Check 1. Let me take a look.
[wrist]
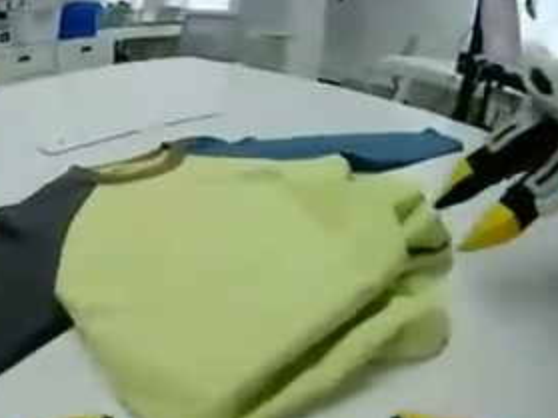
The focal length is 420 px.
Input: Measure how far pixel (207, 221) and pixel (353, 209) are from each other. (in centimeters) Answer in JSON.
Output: {"estimate_cm": 12.5}
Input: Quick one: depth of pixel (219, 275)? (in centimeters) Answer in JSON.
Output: {"estimate_cm": 26.7}
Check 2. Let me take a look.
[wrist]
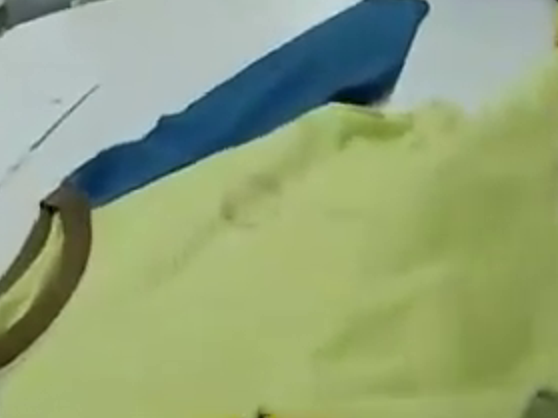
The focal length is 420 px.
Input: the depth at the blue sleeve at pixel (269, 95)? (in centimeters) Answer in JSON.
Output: {"estimate_cm": 31.9}
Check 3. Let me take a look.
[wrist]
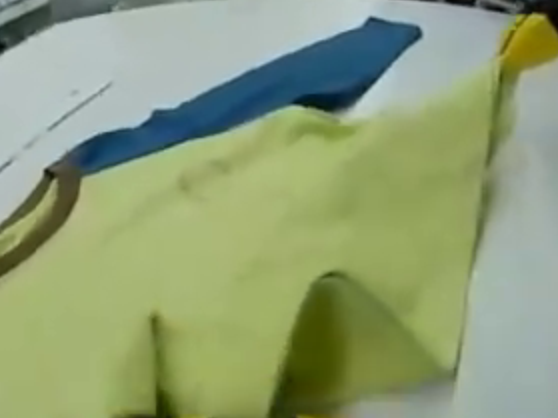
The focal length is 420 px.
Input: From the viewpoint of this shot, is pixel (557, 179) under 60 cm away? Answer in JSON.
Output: {"estimate": true}
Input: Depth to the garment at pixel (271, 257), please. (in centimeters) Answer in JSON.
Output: {"estimate_cm": 21.4}
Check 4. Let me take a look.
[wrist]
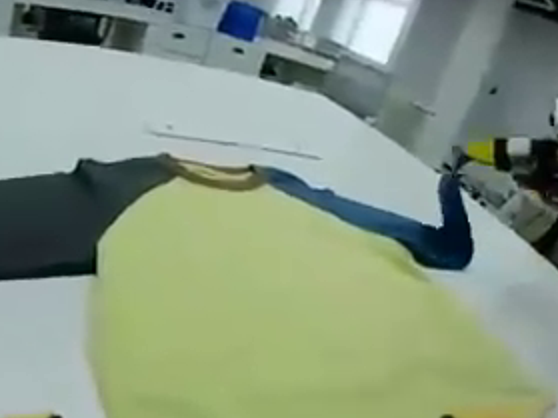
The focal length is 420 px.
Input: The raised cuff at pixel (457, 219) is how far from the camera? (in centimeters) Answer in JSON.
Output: {"estimate_cm": 54.5}
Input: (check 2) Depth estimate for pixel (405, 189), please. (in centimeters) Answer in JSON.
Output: {"estimate_cm": 22.2}
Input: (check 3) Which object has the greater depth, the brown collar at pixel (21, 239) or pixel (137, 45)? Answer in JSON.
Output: {"estimate": "pixel (137, 45)"}
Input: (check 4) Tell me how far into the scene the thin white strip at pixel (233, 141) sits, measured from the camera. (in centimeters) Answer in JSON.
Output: {"estimate_cm": 63.1}
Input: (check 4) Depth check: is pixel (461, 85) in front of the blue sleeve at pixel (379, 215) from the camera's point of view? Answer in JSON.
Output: {"estimate": false}
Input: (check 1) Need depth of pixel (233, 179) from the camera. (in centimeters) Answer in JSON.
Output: {"estimate_cm": 41.2}
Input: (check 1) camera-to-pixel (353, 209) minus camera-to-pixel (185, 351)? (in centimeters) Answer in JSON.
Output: {"estimate_cm": 16.6}
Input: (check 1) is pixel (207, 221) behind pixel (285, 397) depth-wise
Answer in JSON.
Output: {"estimate": true}
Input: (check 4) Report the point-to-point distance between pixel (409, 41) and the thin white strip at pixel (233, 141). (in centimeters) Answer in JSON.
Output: {"estimate_cm": 463.4}
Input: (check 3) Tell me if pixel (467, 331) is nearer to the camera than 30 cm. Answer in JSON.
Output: {"estimate": true}
